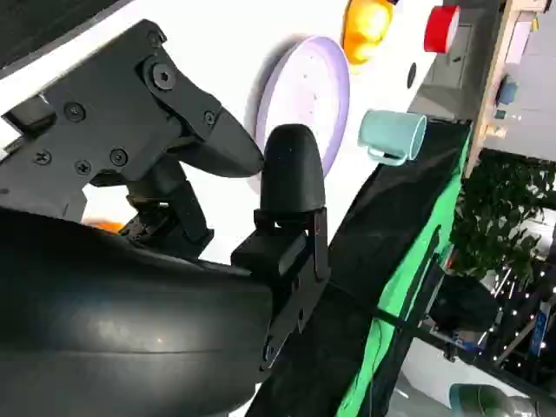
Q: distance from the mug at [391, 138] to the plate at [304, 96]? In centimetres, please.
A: 22.5 centimetres
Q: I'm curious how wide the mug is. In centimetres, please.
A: 11.5 centimetres
